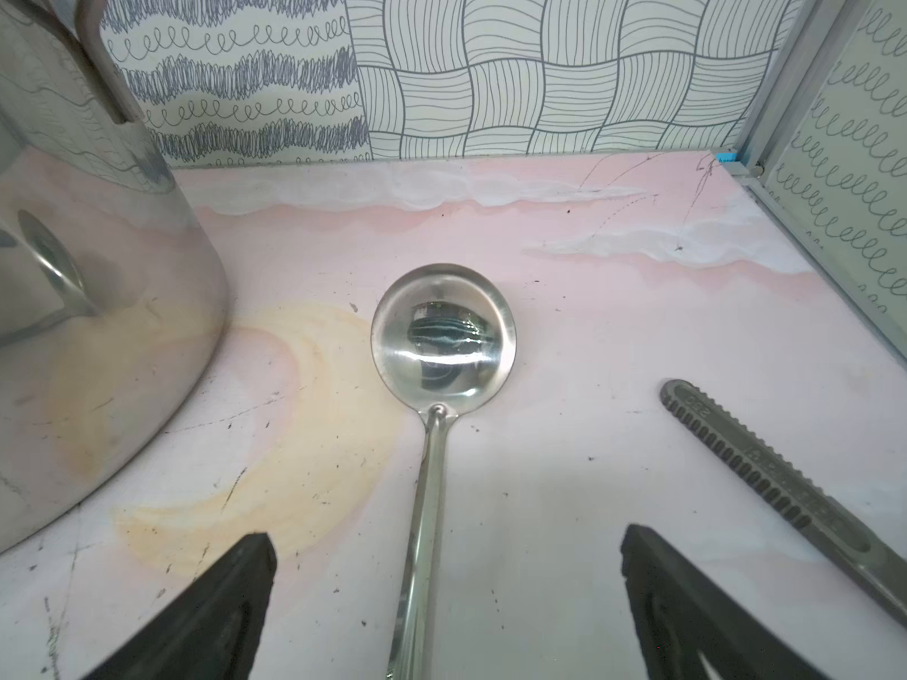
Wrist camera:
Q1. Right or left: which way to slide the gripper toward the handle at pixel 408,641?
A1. Left.

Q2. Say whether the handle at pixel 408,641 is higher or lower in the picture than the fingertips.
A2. Lower.

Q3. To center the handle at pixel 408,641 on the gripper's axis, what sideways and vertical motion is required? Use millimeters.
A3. 13 millimeters to the left / 71 millimeters down.

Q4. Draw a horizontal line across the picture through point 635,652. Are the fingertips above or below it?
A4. Above.

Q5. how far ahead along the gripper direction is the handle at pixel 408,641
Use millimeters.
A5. Roughly 16 millimeters.

